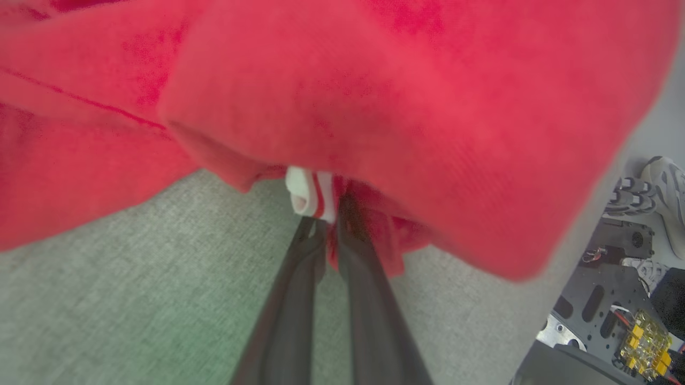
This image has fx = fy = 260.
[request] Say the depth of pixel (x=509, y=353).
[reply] That's 4.9 in.
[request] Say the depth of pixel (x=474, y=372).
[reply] That's 4.6 in.
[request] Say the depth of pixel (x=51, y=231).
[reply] That's 2.9 in.
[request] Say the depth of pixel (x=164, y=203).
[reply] That's 3.2 in.
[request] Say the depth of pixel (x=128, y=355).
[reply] That's 3.1 in.
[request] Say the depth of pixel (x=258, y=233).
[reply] That's 3.5 in.
